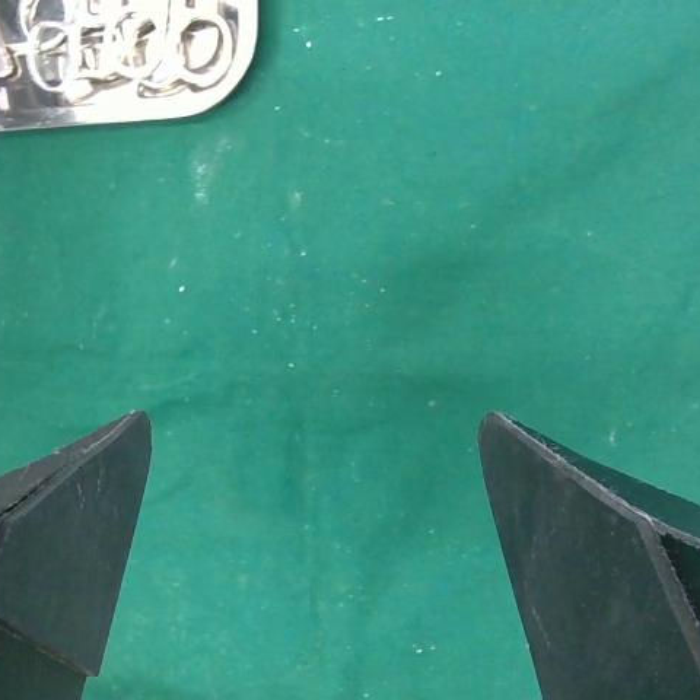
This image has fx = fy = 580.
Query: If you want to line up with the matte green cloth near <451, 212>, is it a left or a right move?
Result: right
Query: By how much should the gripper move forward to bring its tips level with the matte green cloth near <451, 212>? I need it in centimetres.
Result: 10.8
